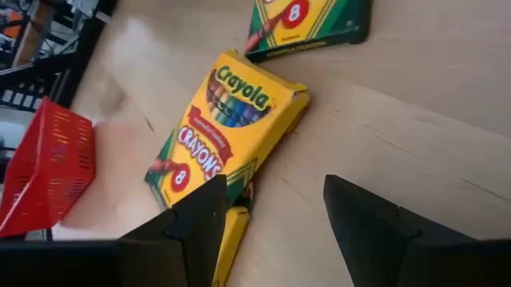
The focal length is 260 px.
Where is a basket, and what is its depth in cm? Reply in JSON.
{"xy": [50, 174], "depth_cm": 26.0}
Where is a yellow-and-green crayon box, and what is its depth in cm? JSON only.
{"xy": [245, 108], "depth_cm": 14.1}
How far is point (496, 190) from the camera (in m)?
0.084
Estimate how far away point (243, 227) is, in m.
0.142
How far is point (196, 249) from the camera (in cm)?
6.6
